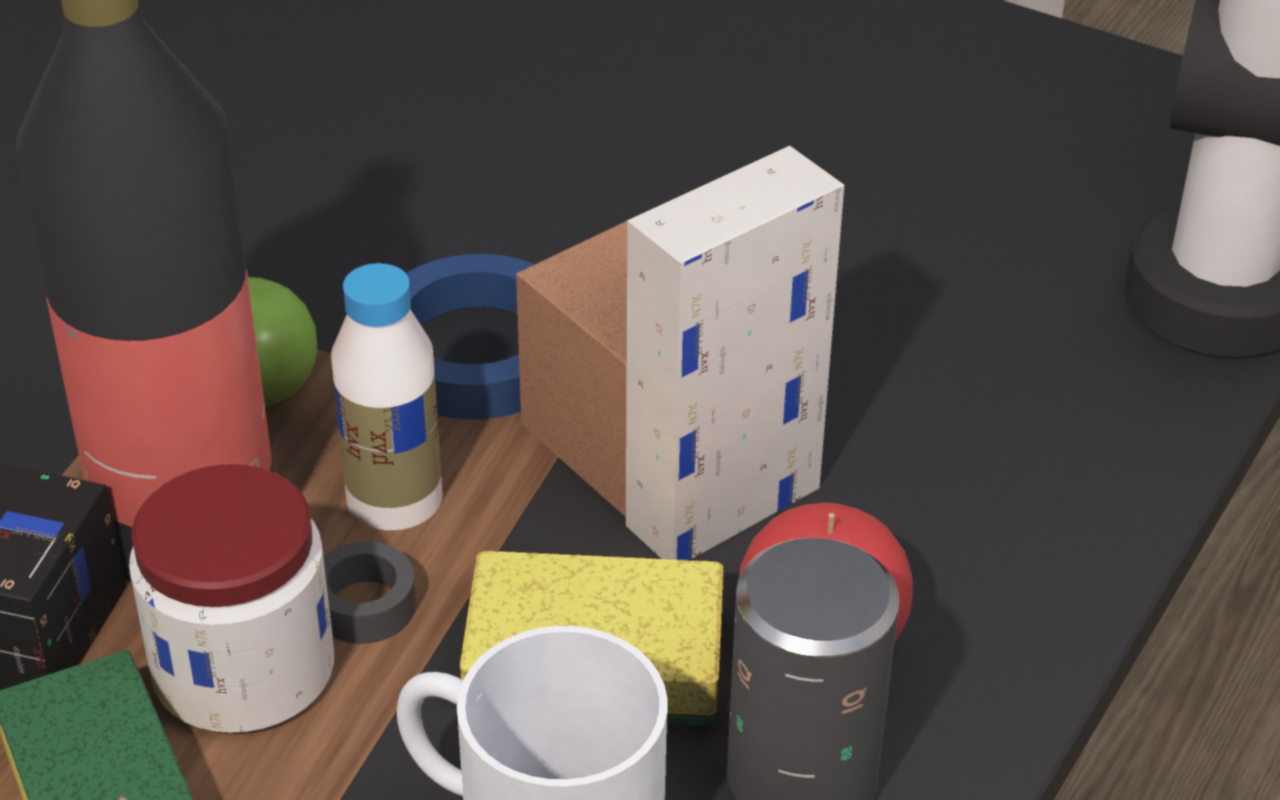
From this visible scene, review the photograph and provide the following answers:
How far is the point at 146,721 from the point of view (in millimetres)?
1003

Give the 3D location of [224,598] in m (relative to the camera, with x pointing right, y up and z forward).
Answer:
(-0.175, -0.084, 0.985)

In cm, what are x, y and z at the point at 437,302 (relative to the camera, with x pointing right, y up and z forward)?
(-10.9, 5.2, 125.8)

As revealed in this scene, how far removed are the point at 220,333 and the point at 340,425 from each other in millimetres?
104

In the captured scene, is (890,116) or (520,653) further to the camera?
(890,116)

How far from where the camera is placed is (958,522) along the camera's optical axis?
114.9 cm

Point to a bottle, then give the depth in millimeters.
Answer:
(141, 260), 978 millimeters

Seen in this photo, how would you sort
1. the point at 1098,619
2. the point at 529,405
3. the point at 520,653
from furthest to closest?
the point at 529,405
the point at 1098,619
the point at 520,653

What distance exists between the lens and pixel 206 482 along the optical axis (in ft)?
3.366

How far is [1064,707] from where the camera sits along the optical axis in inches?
41.76

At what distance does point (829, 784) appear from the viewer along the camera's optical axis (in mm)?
979

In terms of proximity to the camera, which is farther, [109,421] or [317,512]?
[317,512]

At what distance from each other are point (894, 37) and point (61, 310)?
647 millimetres

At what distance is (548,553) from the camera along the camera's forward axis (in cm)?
113.1

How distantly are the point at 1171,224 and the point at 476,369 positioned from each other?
39.0 centimetres

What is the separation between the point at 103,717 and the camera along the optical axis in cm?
100.4

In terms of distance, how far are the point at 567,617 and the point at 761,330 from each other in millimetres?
157

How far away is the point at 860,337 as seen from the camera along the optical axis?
1254 mm
